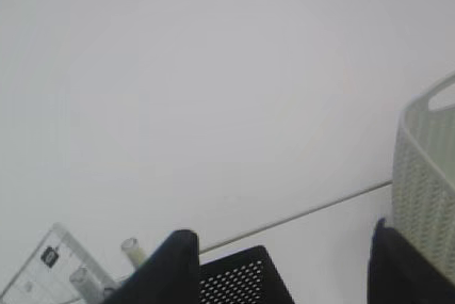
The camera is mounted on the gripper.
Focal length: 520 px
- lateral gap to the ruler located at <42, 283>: 69mm left.
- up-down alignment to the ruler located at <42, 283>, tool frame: 24mm down.
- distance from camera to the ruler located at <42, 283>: 152mm.
